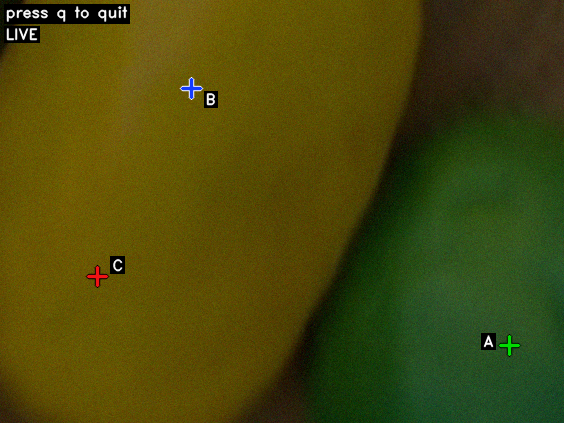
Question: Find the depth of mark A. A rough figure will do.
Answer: Depth: 207 millimetres.

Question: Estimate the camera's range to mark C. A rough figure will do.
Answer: It's 192 millimetres away.

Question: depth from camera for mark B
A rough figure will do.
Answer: Depth: 184 millimetres.

